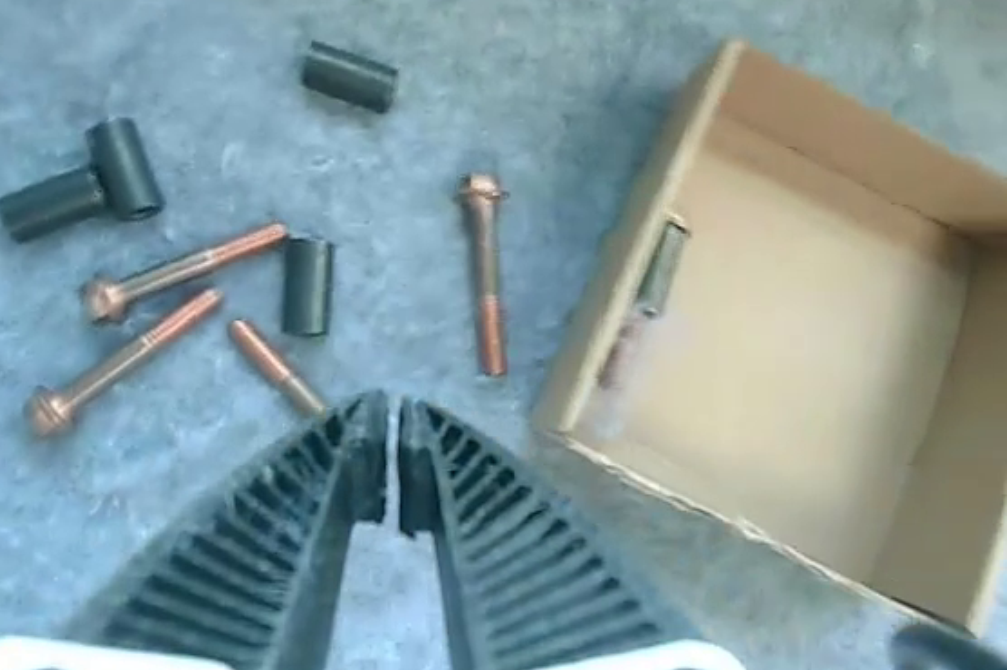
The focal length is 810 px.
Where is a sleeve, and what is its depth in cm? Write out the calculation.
Pixel: (348, 78)
Opposite edges: (302, 62), (393, 92)
Apparent span = sqrt((393 - 302)^2 + (92 - 62)^2) = 96 px
Physical span ≈ 3.5 cm
Depth = focal length * physical span / apparent span = 810 * 3.5 / 96 = 29.5 cm
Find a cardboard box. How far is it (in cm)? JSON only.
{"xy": [931, 511], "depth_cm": 30.3}
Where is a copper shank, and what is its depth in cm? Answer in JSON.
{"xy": [489, 281], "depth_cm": 30.5}
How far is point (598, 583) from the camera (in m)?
0.087
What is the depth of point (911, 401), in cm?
32.6
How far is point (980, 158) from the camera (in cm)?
34.9
